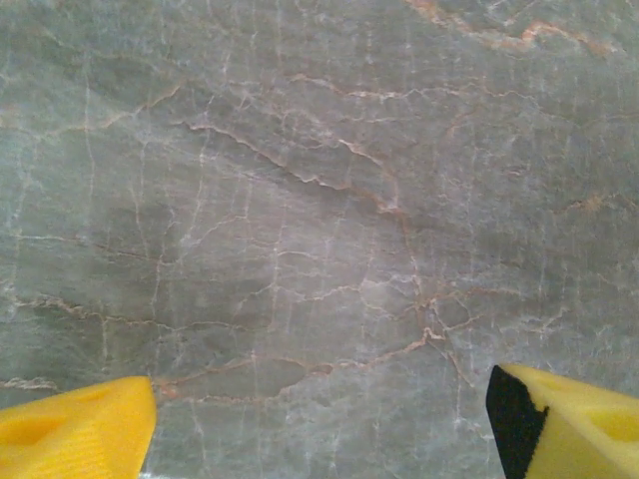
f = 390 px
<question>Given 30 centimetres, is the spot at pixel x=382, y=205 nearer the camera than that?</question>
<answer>Yes</answer>
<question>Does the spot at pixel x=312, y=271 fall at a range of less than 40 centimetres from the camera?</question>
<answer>Yes</answer>
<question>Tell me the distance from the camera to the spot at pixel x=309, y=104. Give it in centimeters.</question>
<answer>Approximately 16.9 centimetres</answer>
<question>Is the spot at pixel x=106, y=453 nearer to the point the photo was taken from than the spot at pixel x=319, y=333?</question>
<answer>Yes</answer>
